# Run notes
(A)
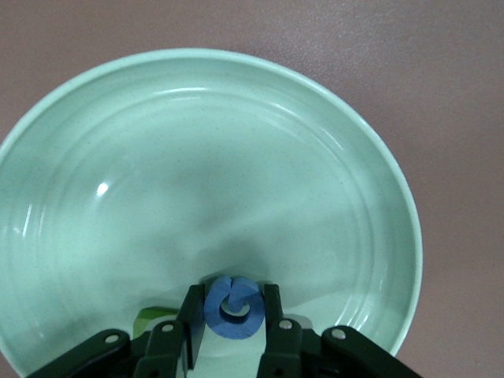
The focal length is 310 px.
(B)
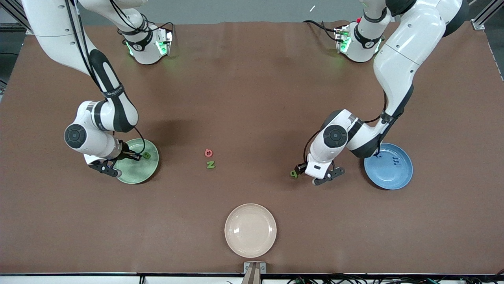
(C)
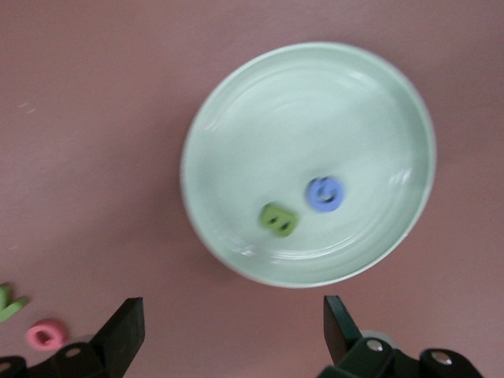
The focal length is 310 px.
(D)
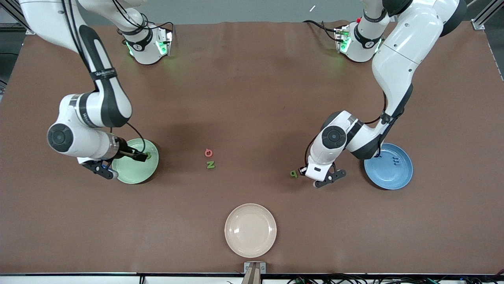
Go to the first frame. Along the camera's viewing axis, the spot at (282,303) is 0.161 metres out.
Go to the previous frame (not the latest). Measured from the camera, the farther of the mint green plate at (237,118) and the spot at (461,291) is the spot at (461,291).
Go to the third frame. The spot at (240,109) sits 0.240 metres from the camera.
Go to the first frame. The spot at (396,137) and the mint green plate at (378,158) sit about 0.031 metres from each other.
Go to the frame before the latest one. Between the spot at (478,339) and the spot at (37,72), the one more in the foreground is the spot at (37,72).
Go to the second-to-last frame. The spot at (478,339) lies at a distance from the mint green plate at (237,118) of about 0.353 metres.
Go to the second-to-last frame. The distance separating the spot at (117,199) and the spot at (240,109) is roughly 0.133 metres.
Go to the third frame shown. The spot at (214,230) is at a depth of 0.255 metres.
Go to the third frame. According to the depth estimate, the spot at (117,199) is 0.266 metres from the camera.
